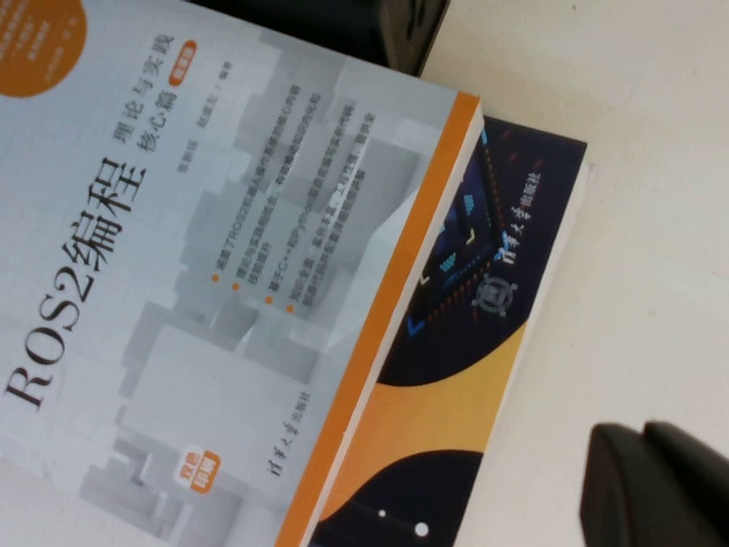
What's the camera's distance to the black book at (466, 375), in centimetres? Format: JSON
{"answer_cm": 25.3}
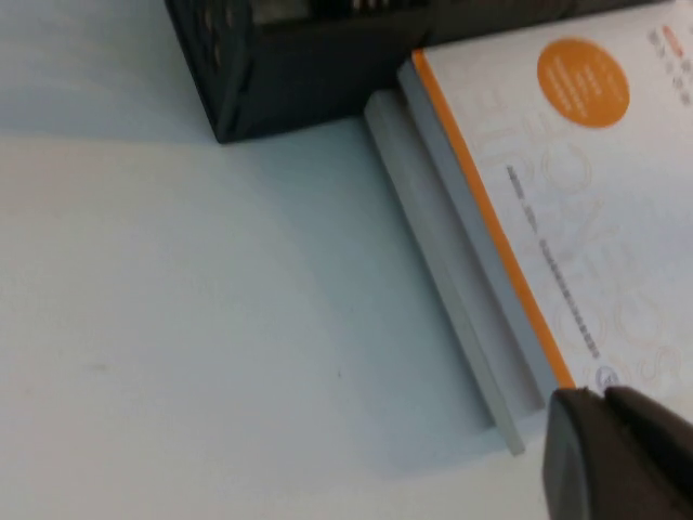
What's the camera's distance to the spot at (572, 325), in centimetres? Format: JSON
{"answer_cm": 27.5}
